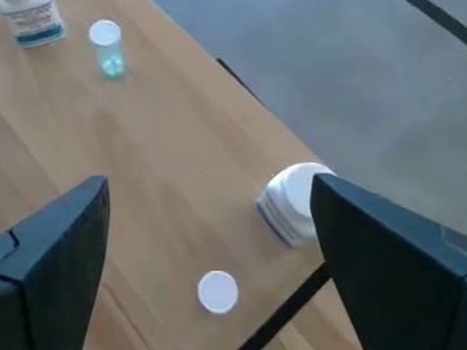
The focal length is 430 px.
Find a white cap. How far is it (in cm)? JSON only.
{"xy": [216, 287], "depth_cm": 28.6}
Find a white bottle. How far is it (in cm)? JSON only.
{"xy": [25, 3], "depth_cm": 38.0}
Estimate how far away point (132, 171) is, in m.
0.383
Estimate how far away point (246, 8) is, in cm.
171.3
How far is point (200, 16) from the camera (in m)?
1.696
